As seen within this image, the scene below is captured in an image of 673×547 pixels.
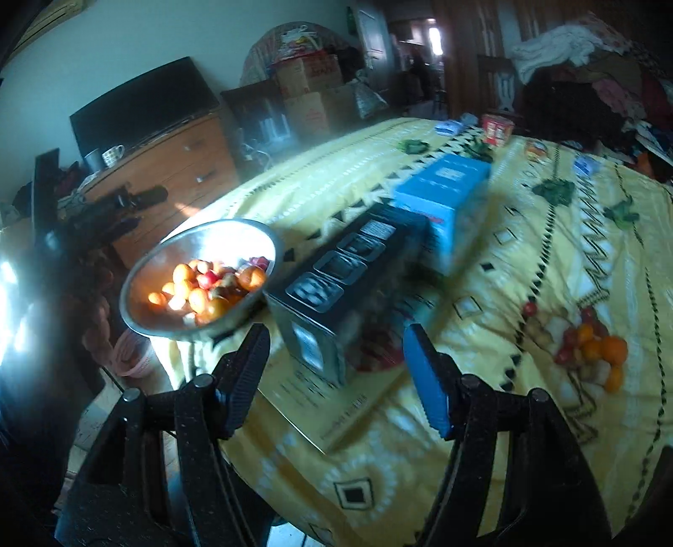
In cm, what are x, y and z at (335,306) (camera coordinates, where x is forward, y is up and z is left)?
(18.8, -2.8, -0.3)

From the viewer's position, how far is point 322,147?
91.7cm

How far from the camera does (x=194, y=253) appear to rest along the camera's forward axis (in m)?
0.453

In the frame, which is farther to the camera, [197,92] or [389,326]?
[197,92]

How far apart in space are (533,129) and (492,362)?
1478mm

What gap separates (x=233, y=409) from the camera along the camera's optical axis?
0.070 m

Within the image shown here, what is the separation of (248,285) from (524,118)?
1.907 metres

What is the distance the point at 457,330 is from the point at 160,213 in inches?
50.24

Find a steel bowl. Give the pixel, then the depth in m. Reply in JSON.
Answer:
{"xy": [269, 240], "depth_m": 0.403}

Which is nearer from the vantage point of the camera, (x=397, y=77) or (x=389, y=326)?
(x=389, y=326)

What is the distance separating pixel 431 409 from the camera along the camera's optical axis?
7.4 cm

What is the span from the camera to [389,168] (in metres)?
0.668

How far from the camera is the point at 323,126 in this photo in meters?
1.516

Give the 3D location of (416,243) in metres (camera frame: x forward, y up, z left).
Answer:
(0.264, 0.026, -0.090)

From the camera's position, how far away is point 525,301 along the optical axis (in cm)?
29.5

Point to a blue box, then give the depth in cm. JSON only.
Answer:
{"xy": [445, 202], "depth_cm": 25.3}

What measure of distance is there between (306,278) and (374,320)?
0.074m

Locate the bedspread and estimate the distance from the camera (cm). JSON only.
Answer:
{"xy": [547, 261], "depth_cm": 32.3}

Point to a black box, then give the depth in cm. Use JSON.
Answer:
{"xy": [348, 277], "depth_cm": 20.9}

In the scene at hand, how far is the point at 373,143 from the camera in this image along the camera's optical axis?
2.849 ft

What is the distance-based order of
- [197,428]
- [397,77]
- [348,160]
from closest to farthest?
[197,428]
[348,160]
[397,77]
